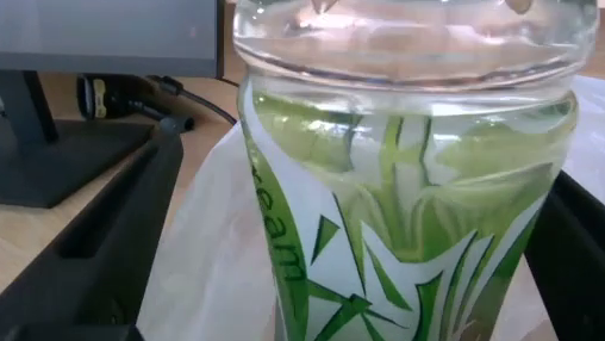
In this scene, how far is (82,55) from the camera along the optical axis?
1.079 ft

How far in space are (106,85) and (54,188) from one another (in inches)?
8.35

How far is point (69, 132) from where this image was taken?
1.606ft

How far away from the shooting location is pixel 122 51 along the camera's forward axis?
1.050 ft

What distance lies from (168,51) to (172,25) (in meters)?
0.021

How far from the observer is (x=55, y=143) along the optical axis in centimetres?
46.5

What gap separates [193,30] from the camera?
304 millimetres

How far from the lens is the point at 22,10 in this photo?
0.334 m

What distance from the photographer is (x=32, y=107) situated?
42.9cm

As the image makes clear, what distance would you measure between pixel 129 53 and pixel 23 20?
107 millimetres

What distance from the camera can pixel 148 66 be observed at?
0.318 m

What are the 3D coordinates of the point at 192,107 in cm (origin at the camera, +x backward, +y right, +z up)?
(-52.2, -14.8, 8.5)

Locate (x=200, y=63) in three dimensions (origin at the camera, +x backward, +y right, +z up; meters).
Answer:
(-0.310, -0.082, 0.086)

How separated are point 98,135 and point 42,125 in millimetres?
59

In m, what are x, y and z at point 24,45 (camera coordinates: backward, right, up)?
(-0.340, -0.245, 0.110)

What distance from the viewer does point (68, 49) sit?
0.331 metres
